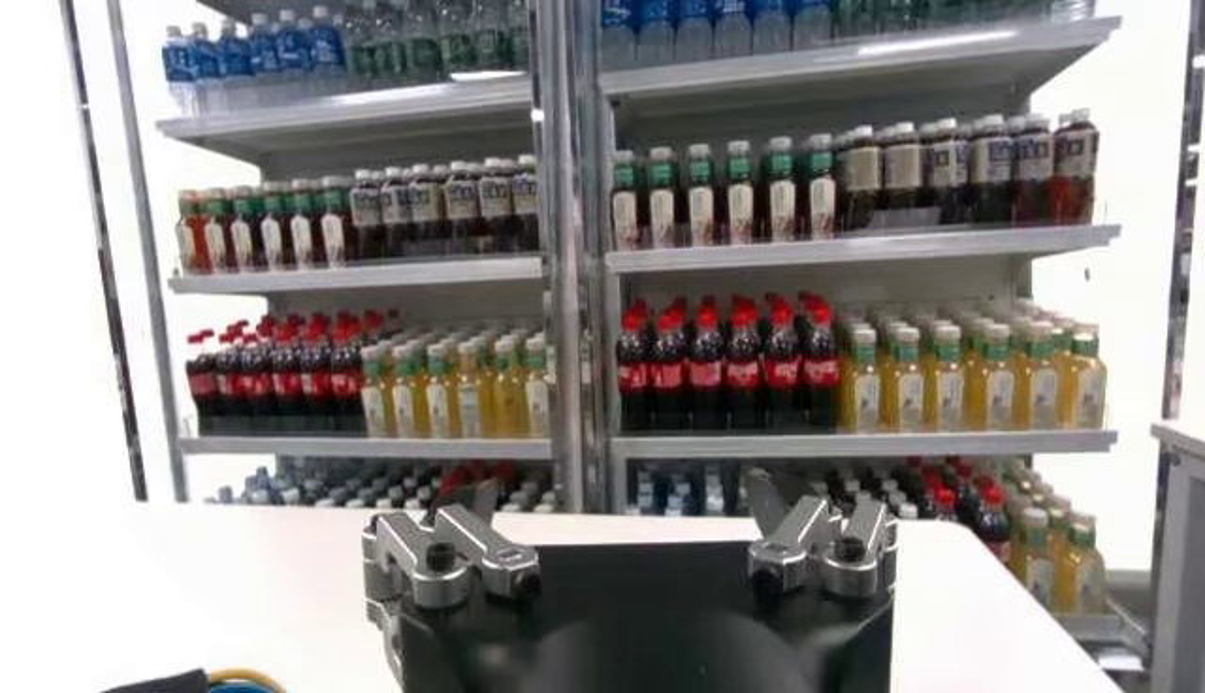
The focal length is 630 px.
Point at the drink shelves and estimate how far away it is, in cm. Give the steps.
Pixel: (829, 245)
Edge pixels: (607, 260), (1114, 238)
Size in pixels = √((1114 - 607)² + (260 - 238)²) = 507 px
Actual size ≈ 85.9 cm
Distance = focal length · actual size / size in pixels = 630 · 85.9 / 507 = 106.7 cm
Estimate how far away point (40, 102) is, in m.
2.071
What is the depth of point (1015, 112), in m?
1.329
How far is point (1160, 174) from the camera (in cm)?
141.1
